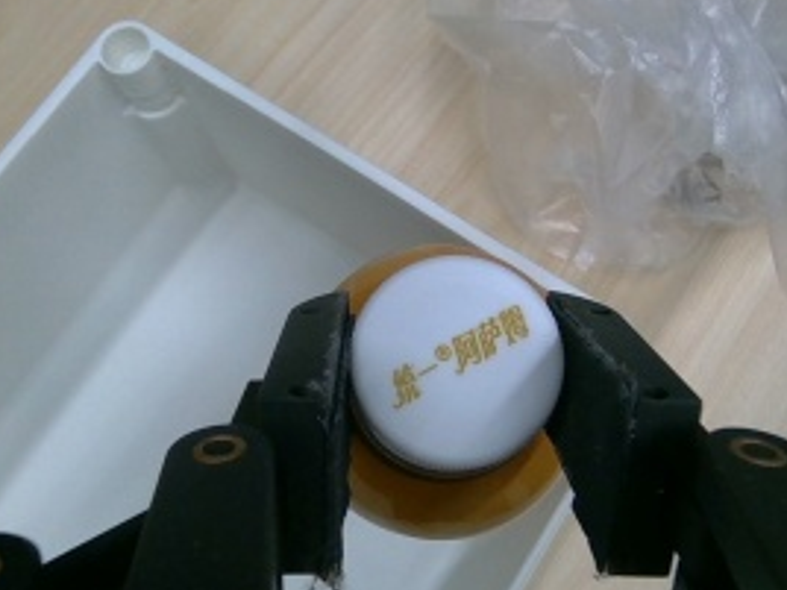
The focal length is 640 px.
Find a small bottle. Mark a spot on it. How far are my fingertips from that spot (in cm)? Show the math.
Where the fingertips would meet: pixel (448, 347), depth ~ 11.4 cm
Small bottle: pixel (456, 344), depth ~ 9.1 cm
Forward = object depth - fingertip depth = 9.1 - 11.4 = -2.3 cm
Right of the fingertips ~ -0.1 cm
Down from the fingertips ~ -0.2 cm
Total distance = sqrt(forward**2 + right**2 + down**2) = sqrt((-2.3)**2 + (-0.1)**2 + (-0.2)**2) = 2.3 cm
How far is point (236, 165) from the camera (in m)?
0.26
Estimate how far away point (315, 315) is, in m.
0.10
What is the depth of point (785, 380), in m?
0.25
